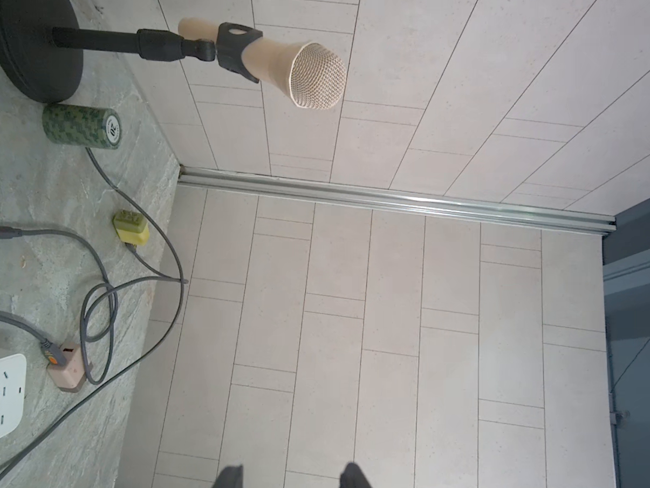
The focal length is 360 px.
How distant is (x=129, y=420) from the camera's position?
64.6cm

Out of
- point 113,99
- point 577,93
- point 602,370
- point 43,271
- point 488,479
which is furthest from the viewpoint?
point 602,370

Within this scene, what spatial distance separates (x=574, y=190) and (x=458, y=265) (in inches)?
9.60

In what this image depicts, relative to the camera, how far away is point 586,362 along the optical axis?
2.531 ft

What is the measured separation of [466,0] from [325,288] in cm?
49.7

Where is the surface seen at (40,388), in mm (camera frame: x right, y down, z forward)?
(-327, 155, 374)

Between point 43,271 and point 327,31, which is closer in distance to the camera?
point 43,271

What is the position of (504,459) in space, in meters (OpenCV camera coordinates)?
(0.339, 0.388, 0.700)

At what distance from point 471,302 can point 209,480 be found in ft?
2.029

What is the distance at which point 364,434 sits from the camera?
2.251 feet

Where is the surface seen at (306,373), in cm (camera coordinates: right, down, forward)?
(-4.1, 24.6, 70.8)

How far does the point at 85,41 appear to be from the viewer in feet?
1.122

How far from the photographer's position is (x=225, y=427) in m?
0.663

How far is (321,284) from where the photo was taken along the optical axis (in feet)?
2.504

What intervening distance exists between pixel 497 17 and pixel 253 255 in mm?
541

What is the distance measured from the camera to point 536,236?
84.3 cm

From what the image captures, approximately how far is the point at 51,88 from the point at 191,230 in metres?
0.438

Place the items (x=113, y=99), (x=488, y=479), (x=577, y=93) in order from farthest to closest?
(x=488, y=479), (x=577, y=93), (x=113, y=99)

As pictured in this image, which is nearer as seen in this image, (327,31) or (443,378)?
(327,31)

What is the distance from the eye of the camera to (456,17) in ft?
1.499

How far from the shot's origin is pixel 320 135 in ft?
2.194

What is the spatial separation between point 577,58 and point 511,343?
49.4cm

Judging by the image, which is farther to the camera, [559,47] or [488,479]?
[488,479]
